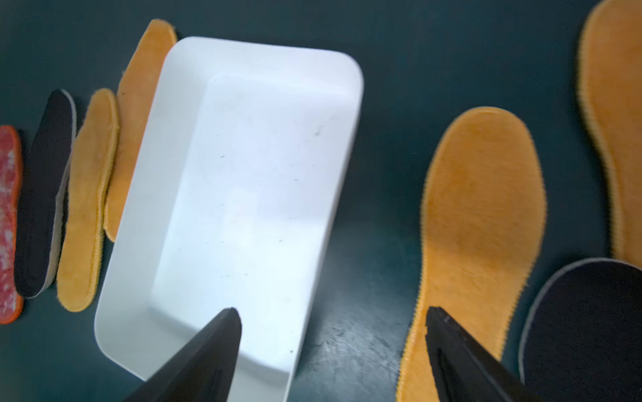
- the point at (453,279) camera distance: 17 cm
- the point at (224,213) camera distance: 23 cm
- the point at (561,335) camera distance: 15 cm
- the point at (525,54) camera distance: 18 cm
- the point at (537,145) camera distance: 17 cm
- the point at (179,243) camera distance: 23 cm
